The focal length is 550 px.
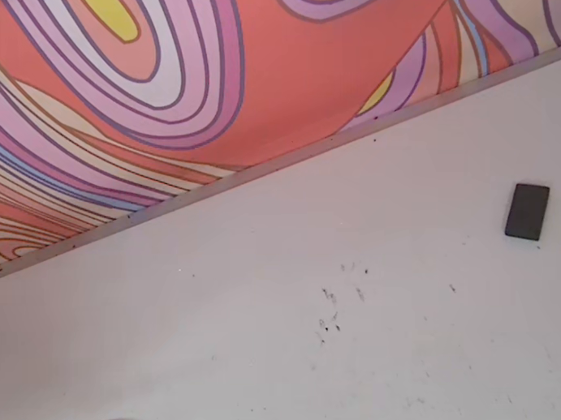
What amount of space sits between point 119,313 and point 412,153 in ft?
1.086

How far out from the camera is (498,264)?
18.01 inches

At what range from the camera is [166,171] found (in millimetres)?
617

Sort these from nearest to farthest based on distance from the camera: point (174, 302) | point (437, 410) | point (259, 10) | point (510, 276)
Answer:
point (437, 410), point (510, 276), point (259, 10), point (174, 302)

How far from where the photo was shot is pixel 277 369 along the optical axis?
465 millimetres

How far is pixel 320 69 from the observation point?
55.5cm

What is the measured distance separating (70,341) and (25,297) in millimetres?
101

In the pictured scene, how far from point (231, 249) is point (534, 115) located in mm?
306

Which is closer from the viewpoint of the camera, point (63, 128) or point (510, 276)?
point (510, 276)

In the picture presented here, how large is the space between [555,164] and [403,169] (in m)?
0.126

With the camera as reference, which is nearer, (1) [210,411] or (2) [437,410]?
(2) [437,410]

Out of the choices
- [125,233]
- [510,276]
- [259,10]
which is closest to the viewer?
[510,276]

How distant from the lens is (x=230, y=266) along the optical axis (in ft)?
1.774

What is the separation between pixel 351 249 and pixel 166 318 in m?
0.191

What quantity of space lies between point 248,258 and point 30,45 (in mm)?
278

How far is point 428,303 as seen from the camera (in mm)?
457

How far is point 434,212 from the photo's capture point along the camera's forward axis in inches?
19.77

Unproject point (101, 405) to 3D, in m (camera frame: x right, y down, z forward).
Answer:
(-0.171, 0.174, 0.497)

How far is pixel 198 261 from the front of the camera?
1.827 feet

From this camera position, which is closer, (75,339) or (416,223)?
(416,223)

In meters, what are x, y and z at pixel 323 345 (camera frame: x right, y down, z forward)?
(0.033, 0.108, 0.465)

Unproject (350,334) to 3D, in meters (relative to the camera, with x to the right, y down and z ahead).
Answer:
(0.055, 0.098, 0.462)

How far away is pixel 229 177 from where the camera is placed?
0.631m
